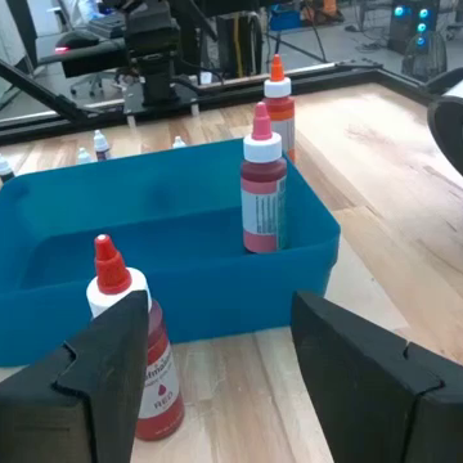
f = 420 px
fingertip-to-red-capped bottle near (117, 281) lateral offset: left by 1.3 inches
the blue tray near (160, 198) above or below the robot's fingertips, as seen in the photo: above
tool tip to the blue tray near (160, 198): 12.2 inches
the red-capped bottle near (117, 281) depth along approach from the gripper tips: 2.0 inches
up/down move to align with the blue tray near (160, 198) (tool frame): down by 2.3 inches
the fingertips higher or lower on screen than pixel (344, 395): higher
